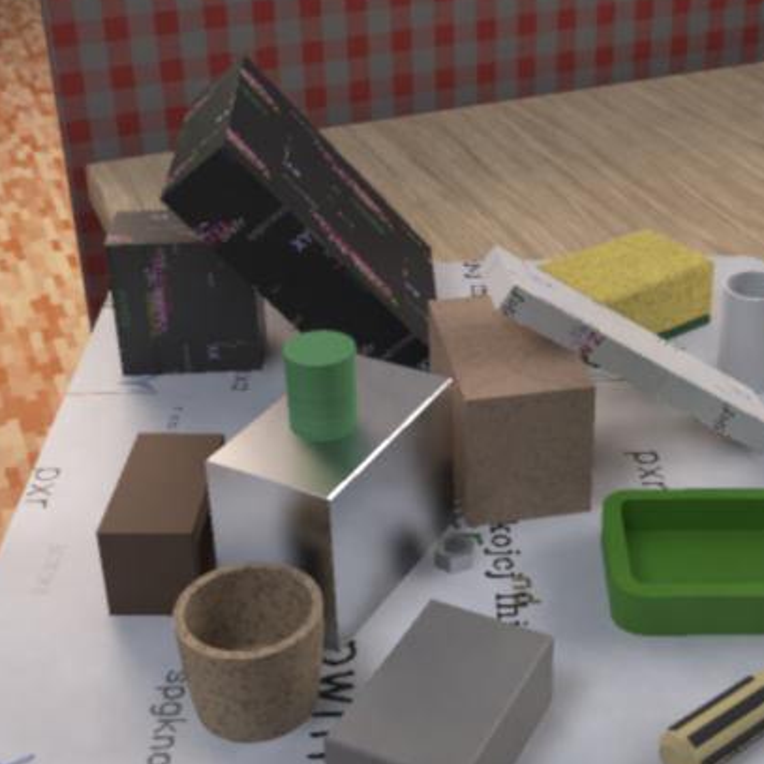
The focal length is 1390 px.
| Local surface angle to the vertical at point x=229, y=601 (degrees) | 4 |
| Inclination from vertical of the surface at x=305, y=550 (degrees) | 0 |
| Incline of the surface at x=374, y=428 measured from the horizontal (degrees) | 0 |
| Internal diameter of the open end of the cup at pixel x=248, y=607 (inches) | 1.8 |
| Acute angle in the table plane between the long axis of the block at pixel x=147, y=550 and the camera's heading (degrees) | 6 |
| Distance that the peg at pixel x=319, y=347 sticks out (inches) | 1.4 |
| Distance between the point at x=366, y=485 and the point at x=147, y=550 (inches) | 3.7 |
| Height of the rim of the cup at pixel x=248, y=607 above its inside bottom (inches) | 1.4 |
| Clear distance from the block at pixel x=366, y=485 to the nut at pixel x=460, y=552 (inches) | 0.2 |
